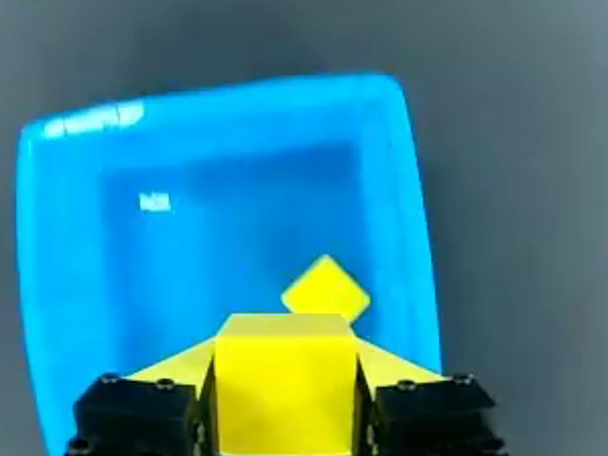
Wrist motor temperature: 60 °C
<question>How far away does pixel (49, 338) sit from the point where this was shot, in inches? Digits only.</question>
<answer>6.3</answer>
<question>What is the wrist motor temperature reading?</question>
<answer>60 °C</answer>
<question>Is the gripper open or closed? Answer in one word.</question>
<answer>closed</answer>
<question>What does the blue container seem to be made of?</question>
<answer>shiny plastic</answer>
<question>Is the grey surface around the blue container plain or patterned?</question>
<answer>plain, no pattern</answer>
